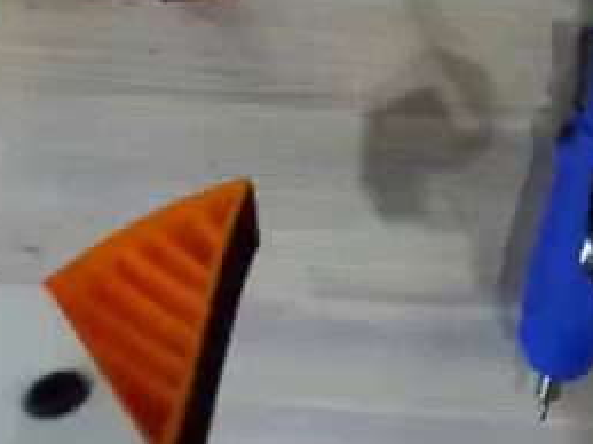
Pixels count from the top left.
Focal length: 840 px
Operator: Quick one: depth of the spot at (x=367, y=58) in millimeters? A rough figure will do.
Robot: It's roughly 373 millimeters from the lens.
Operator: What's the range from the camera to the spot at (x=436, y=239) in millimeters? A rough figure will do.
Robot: It's about 385 millimeters away.
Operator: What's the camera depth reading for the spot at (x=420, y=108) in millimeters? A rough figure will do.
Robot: 373 millimeters from the camera.
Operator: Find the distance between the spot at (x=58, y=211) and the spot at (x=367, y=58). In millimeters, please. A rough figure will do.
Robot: 163 millimeters
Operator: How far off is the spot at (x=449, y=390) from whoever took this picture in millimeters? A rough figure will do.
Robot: I'd say 401 millimeters.
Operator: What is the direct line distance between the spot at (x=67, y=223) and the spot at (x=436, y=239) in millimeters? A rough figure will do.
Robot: My estimate is 173 millimeters.
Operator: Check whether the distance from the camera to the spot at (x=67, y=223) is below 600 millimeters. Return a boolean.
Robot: True
